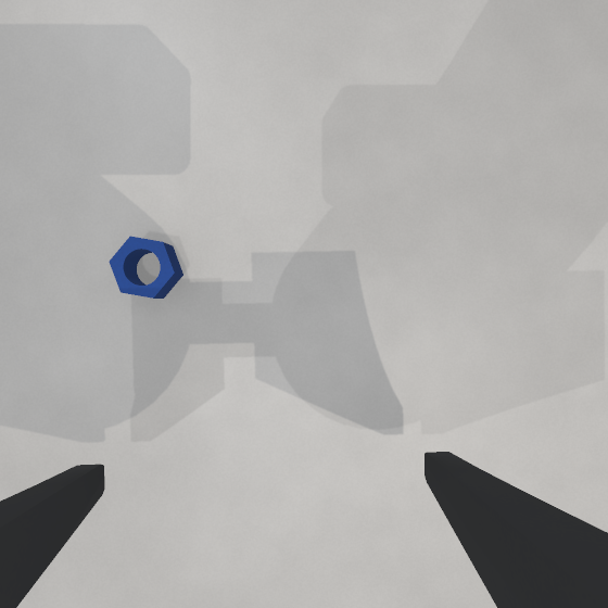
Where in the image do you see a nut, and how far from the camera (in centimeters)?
[129, 264], 12.8 centimeters

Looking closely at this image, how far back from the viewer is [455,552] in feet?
0.45

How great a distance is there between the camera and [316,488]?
0.446 ft

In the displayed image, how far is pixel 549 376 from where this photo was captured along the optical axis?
0.14m

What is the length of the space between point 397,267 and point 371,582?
0.12m

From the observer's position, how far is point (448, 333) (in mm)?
136

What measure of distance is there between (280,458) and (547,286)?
11.7 cm

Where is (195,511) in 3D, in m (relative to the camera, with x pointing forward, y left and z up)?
(0.136, 0.040, -0.076)

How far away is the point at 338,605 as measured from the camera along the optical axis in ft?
0.45

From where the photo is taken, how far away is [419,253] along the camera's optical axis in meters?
0.14

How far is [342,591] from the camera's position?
13.7cm

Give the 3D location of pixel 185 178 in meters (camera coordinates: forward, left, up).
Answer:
(0.133, 0.043, 0.045)

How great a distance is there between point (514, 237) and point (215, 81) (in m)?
0.12

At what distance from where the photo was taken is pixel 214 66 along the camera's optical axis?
133mm

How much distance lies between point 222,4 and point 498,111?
10.7 cm
